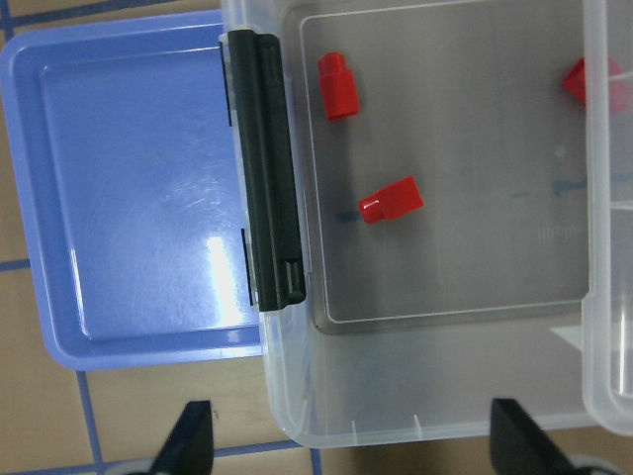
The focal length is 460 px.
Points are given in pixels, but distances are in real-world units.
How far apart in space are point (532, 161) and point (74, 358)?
0.502 m

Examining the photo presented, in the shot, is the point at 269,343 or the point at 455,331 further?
the point at 455,331

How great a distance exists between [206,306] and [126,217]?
123 mm

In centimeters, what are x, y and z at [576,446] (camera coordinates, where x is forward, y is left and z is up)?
(49.6, -27.8, -22.8)

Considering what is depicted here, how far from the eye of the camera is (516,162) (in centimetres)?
46.3

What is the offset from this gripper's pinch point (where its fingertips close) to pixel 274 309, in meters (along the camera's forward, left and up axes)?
(0.140, 0.042, 0.011)

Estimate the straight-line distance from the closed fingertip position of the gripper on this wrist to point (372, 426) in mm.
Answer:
182

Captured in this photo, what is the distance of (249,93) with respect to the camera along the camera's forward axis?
29.0 cm

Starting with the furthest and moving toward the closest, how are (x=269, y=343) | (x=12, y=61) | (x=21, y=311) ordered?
(x=21, y=311) → (x=12, y=61) → (x=269, y=343)

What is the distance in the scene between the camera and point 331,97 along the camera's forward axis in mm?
422

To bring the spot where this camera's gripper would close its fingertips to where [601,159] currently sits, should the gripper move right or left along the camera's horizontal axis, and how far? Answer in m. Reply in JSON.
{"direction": "right", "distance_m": 0.162}

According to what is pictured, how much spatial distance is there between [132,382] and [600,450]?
0.514 meters

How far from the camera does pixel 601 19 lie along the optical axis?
26.9 cm

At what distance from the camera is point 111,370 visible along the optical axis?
0.490 meters

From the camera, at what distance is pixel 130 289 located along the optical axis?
479 mm

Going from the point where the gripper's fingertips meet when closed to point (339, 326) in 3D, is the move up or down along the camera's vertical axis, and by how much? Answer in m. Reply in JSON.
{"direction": "down", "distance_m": 0.036}

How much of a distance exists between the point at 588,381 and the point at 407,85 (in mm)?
303

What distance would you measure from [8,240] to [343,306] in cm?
35.5

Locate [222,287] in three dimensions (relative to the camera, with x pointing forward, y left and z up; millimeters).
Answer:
(479, 103, -53)

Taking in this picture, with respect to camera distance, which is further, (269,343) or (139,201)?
(139,201)

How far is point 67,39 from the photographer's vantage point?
42.8 cm

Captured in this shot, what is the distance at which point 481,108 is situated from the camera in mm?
457

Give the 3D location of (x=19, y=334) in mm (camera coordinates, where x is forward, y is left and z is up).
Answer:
(486, 321, -104)

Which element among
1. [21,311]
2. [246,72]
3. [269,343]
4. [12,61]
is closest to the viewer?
[246,72]

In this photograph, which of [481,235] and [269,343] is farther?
[481,235]

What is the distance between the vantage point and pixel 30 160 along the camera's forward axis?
443 millimetres

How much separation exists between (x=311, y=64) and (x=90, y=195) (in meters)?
0.260
